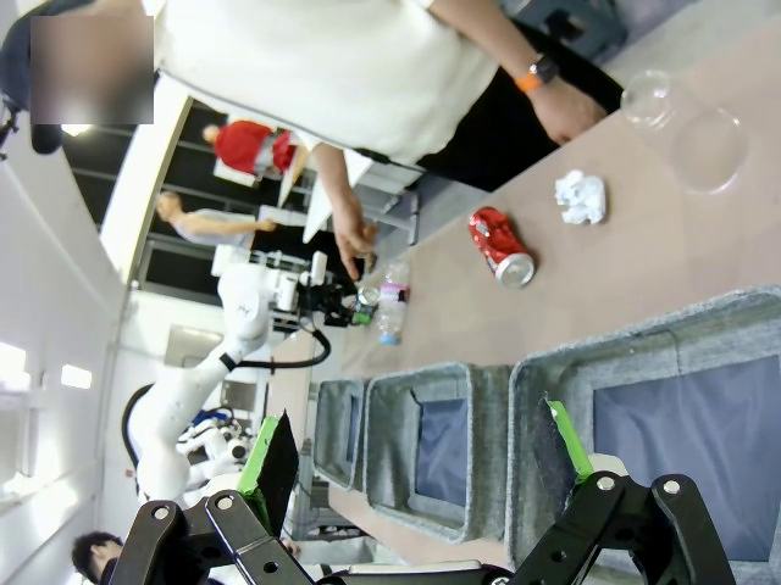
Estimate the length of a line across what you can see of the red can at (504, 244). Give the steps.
Physical size: about 5.0 cm
Edge pixels: (484, 257), (517, 238)
Size in the image = sqrt((517 - 484)^2 + (257 - 238)^2) = 38 px
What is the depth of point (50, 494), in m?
2.552
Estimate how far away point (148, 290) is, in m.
5.104
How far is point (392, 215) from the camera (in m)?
3.378
